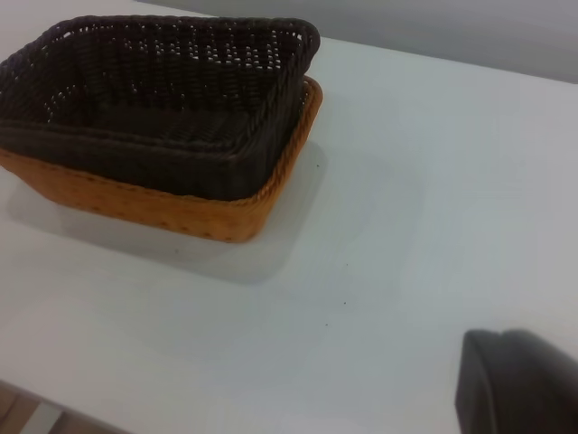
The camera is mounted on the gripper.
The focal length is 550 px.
depth reading for the brown basket at <154, 204>: 50 centimetres
the black basket at <154, 100> observed depth: 67 centimetres
camera range to pixel <88, 126>: 66 centimetres
proximity winner pixel <341, 105> vs pixel <265, 111>: pixel <265, 111>
d(the black basket at <154, 100>, the brown basket at <154, 204>): 22 centimetres
pixel <79, 202> depth value: 56 centimetres
pixel <338, 301> camera distance: 49 centimetres
nearer of pixel <112, 26> and pixel <169, 401>: pixel <169, 401>
